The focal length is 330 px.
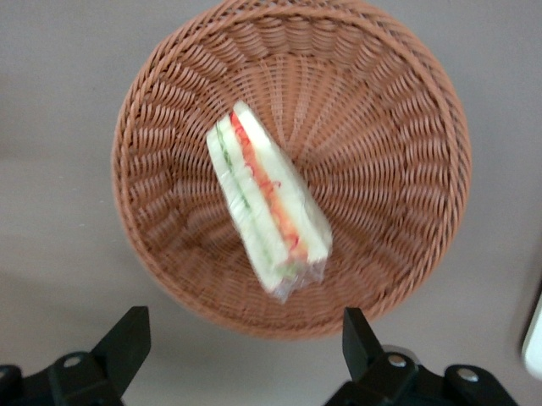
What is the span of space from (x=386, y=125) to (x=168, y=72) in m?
0.188

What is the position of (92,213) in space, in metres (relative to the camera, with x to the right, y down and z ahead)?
(-0.188, 0.006, 0.340)

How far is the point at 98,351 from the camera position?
0.371 ft

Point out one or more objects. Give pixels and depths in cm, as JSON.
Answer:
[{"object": "sandwich", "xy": [266, 203], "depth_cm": 22.9}, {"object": "basket", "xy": [168, 101], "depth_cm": 27.3}]

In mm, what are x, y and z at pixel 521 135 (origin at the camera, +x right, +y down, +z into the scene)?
(230, -67, 303)

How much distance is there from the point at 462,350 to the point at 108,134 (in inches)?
17.68

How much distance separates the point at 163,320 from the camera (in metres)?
0.378

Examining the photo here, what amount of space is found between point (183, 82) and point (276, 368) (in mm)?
330

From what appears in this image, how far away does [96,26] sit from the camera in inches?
11.31

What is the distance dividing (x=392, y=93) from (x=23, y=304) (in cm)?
45.0

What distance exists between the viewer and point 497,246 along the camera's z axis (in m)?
0.337

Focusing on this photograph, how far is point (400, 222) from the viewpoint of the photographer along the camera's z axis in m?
0.311

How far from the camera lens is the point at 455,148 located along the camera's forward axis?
25.2cm

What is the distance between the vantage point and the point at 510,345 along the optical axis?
37.1cm

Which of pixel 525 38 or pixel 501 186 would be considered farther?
pixel 501 186

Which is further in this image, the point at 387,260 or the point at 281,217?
the point at 387,260

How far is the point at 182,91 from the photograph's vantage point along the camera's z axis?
275 mm
